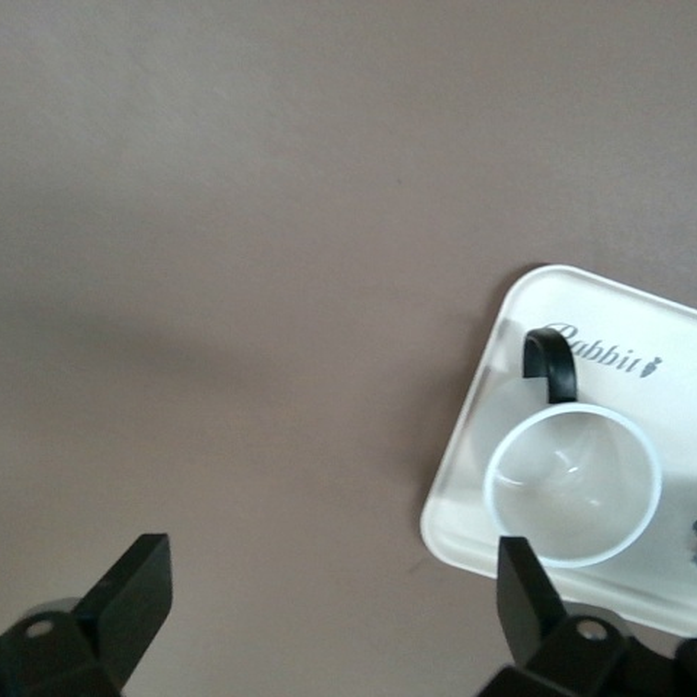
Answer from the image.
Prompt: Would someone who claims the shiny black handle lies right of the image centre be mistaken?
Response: no

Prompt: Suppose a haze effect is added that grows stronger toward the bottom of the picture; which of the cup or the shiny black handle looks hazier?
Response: the cup

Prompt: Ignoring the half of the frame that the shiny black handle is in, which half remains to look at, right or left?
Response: left

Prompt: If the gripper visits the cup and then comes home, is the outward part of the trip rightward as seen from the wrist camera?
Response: yes

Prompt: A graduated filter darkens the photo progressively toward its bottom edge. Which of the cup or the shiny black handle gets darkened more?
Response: the cup

